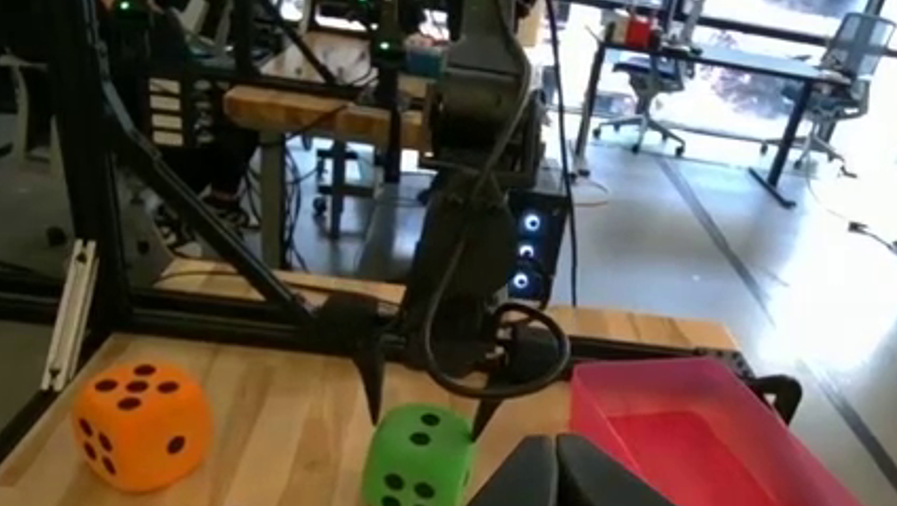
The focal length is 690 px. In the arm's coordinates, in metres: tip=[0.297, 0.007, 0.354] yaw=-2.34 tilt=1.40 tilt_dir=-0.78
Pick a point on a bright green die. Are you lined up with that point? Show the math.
Bright green die: at (417, 462)
Spot straight below the gripper: below the picture
Gap right in the picture ≈ -0.045 m
Gap up in the picture ≈ 0.340 m
Picture right, in the arm's axes = (cos(yaw), sin(yaw)) = (cos(-2.34), sin(-2.34)) = (-0.696, -0.718)
Picture up, in the arm's axes = (-sin(yaw), cos(yaw)) = (0.718, -0.696)
Move = gap right · picture right + gap up · picture up = -0.045 · (-0.696, -0.718) + 0.340 · (0.718, -0.696) = (0.275, -0.204) m
Target = tip + move = (0.297, 0.007) + (0.275, -0.204) = (0.572, -0.197) m
Length of the move = √(0.275² + (-0.204)²) = 0.342 m
Lined up (within 0.02 m)? 0.342 ≥ 0.02, so no
